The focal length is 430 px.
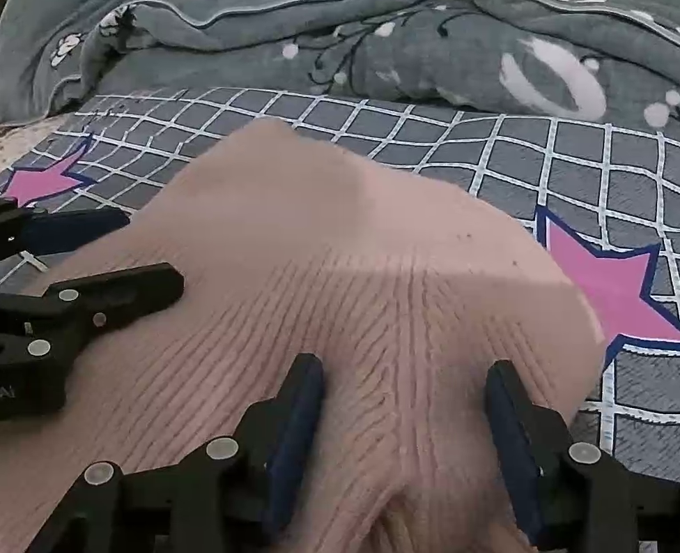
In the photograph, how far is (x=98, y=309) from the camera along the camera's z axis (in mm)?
127

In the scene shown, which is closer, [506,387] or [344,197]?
[506,387]

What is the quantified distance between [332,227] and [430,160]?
0.15m

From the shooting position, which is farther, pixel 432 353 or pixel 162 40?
pixel 162 40

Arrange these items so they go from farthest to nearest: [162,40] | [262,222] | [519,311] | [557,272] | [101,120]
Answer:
[162,40], [101,120], [262,222], [557,272], [519,311]

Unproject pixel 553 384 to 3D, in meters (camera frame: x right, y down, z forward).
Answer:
(0.061, 0.032, 0.111)

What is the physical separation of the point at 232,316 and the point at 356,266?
0.04 meters

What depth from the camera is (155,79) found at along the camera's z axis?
482 millimetres

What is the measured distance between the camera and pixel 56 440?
9.8 cm

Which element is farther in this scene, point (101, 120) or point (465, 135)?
point (101, 120)

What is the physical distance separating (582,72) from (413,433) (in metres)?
0.33

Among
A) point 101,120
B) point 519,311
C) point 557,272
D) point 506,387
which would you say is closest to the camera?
point 506,387

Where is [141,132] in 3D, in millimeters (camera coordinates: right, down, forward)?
(-202, -138, 379)

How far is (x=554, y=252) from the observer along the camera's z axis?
213 mm

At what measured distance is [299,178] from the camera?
21.0cm

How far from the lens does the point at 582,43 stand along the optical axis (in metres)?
0.28

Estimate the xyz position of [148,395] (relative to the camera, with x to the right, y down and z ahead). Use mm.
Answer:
(-56, 34, 111)

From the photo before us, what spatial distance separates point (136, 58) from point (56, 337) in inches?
21.67

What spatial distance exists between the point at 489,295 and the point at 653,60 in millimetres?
298

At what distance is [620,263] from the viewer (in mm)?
202

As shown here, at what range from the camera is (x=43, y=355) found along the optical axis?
0.09 metres

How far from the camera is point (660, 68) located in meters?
0.25

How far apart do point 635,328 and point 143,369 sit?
0.20 meters
